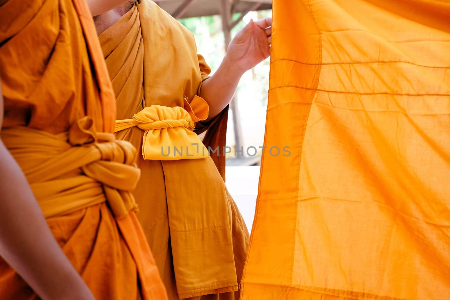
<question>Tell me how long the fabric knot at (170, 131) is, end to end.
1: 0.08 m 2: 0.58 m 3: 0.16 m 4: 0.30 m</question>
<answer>4</answer>
